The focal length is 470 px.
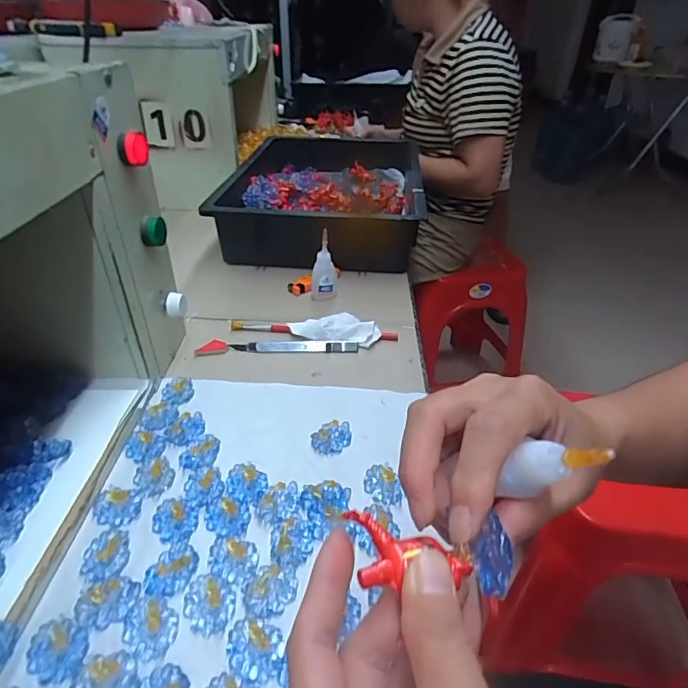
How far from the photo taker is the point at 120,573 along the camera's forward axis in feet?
1.057

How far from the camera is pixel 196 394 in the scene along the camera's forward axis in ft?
1.538

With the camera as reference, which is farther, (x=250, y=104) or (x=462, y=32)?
(x=250, y=104)

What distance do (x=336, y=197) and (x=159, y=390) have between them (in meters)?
0.417

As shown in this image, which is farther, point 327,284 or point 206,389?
point 327,284

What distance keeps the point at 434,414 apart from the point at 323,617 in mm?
83

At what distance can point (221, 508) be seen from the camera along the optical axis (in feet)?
1.188

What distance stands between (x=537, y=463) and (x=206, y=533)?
10.30 inches

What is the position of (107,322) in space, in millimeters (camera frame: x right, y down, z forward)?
(-213, -20, 421)

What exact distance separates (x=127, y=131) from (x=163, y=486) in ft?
0.955

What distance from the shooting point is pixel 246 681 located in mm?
275

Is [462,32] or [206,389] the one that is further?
[462,32]

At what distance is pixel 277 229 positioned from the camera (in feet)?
2.109

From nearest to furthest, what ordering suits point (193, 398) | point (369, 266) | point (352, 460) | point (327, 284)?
point (352, 460), point (193, 398), point (327, 284), point (369, 266)

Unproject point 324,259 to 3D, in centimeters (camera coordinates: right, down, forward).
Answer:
(-2.5, -10.9, 60.0)

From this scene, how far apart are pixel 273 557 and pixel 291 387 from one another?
18.2 cm

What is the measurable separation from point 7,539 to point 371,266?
1.674 ft

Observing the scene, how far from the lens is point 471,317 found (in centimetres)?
157.8

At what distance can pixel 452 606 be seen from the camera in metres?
0.147

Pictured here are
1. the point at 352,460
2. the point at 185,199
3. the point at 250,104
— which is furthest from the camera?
the point at 250,104

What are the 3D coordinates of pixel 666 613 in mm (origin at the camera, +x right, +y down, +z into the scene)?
(659, 549, 988)

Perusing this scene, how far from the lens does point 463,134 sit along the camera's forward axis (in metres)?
0.925

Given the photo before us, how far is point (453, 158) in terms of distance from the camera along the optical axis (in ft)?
3.231
